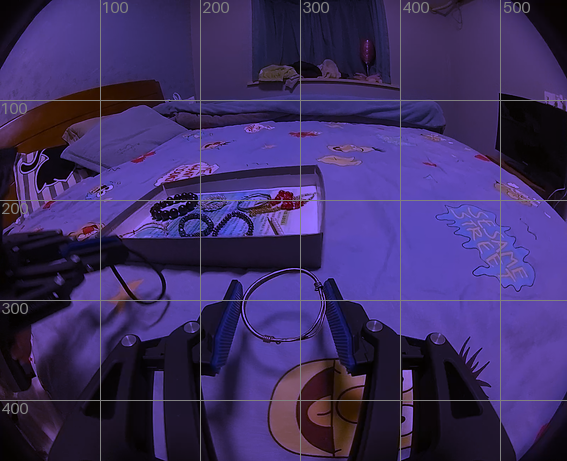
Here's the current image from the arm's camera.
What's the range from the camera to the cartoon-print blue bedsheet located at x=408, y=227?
8.8 inches
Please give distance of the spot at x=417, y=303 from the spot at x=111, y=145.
44.2 inches
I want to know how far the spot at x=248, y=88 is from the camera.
78.9 inches
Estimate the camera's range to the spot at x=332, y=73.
73.6 inches
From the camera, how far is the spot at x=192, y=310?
6.5 inches
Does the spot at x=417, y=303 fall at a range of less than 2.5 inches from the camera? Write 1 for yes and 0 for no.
0
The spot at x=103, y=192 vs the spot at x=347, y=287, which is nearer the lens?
The spot at x=347, y=287
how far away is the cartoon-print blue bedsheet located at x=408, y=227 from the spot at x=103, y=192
28.0 inches
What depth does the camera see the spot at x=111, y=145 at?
27.5 inches
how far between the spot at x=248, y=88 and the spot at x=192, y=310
97.7 inches
